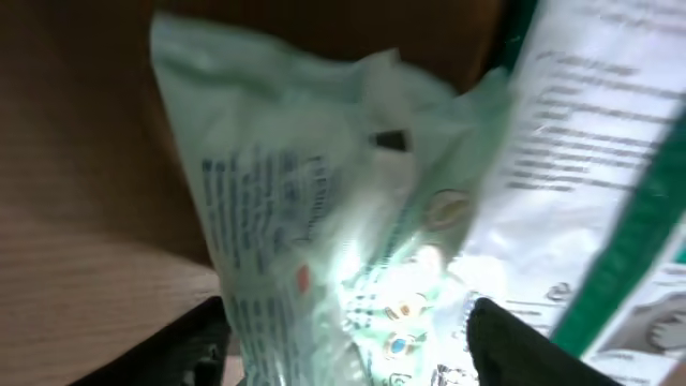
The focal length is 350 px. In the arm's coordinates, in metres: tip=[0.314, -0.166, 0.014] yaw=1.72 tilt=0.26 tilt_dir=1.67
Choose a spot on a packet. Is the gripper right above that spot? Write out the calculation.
Packet: at (337, 214)
Where the gripper would land: (342, 316)
Gap right in the picture ≈ -0.002 m
Gap up in the picture ≈ 0.034 m
Picture right, in the arm's axes = (cos(yaw), sin(yaw)) = (cos(1.72), sin(1.72)) = (-0.149, 0.989)
Picture up, in the arm's axes = (-sin(yaw), cos(yaw)) = (-0.989, -0.149)
Move = gap right × picture right + gap up × picture up = -0.002 × (-0.149, 0.989) + 0.034 × (-0.989, -0.149) = (-0.033, -0.007) m
New position = tip + move = (0.314, -0.166) + (-0.033, -0.007) = (0.281, -0.173) m
Distance to move = √((-0.033)² + (-0.007)²) = 0.034 m
Lined up (within 0.02 m)? 0.034 ≥ 0.02, so no
